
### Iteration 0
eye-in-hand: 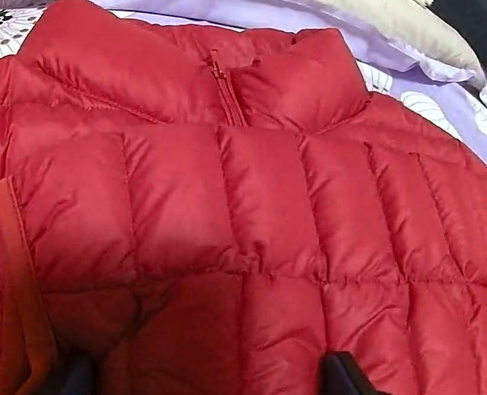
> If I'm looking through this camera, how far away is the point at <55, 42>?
Approximately 5.2 inches.

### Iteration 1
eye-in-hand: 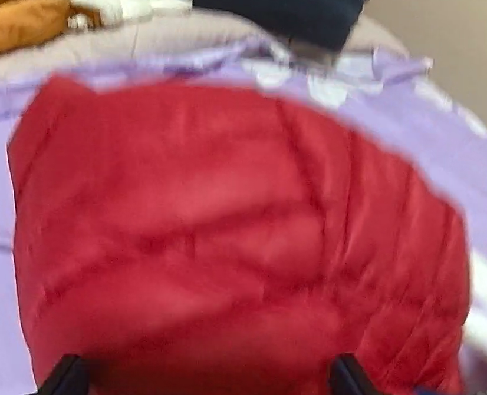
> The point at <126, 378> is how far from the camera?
Approximately 4.1 inches.
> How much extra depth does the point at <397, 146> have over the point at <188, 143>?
Approximately 10.6 inches.
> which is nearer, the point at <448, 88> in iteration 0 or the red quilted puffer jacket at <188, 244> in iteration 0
The red quilted puffer jacket at <188, 244> in iteration 0.
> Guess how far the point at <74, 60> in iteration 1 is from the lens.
Approximately 15.2 inches.
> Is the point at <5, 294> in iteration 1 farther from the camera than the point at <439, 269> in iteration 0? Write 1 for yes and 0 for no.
1
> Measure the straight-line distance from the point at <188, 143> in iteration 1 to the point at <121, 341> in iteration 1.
Approximately 3.0 inches.
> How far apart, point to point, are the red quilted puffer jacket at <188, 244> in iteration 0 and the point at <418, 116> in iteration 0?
Approximately 7.3 inches.
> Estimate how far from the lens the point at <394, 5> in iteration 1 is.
Approximately 39.9 inches.
